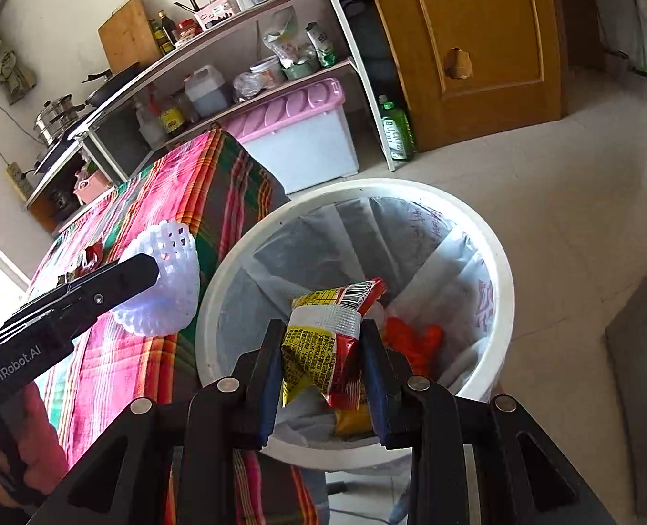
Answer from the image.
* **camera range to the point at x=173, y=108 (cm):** 103.5
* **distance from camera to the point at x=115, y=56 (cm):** 85.1
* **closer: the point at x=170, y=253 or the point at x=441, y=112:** point at x=170, y=253
